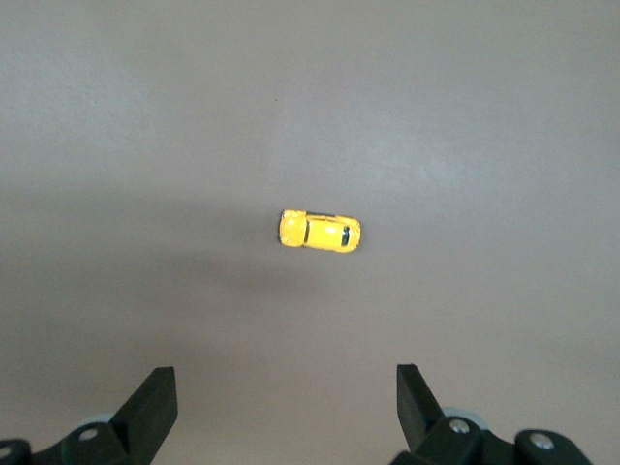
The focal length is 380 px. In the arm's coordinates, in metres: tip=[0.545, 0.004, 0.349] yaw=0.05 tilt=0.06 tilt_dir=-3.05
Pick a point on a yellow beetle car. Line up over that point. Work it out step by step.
Yellow beetle car: pixel (324, 232)
Spot straight below the gripper: (318, 246)
Offset right in the picture ≈ 0.008 m
Offset up in the picture ≈ 0.026 m
Picture right, in the arm's axes = (cos(yaw), sin(yaw)) = (cos(0.05), sin(0.05)) = (0.999, 0.050)
Picture up, in the arm's axes = (-sin(yaw), cos(yaw)) = (-0.050, 0.999)
Move = offset right × picture right + offset up × picture up = 0.008 × (0.999, 0.050) + 0.026 × (-0.050, 0.999) = (0.007, 0.026) m
Goal = tip + move = (0.545, 0.004) + (0.007, 0.026) = (0.552, 0.030) m
Distance to move = √(0.007² + 0.026²) = 0.027 m
Lined up before the move (within 0.02 m)? 0.027 ≥ 0.02, so no
